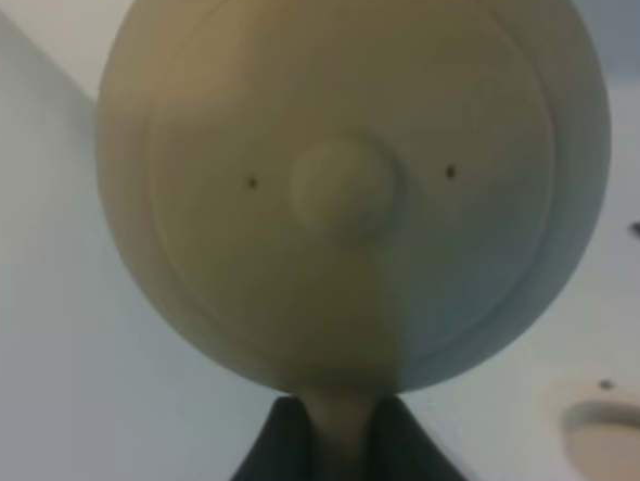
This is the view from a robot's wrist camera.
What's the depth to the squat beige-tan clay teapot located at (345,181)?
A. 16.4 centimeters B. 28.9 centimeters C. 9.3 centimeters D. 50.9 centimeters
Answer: C.
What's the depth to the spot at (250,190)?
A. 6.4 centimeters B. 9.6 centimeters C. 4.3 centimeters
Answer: B.
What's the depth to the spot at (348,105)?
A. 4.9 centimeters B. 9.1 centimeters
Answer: B.
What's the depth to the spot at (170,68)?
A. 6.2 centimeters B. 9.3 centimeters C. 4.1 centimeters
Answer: B.
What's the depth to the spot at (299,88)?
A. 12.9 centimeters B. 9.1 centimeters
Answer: B.
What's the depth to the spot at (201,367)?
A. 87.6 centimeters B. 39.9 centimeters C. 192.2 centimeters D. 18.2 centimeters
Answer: B.
